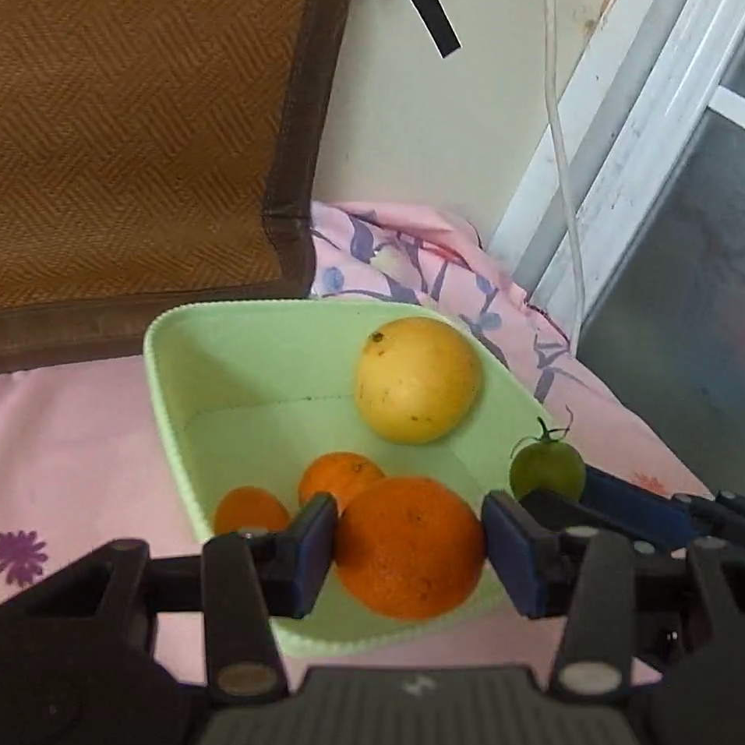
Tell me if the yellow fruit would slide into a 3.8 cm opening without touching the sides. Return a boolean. false
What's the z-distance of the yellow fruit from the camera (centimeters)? 26.8 cm
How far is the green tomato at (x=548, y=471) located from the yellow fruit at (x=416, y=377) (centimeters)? 8.6 cm
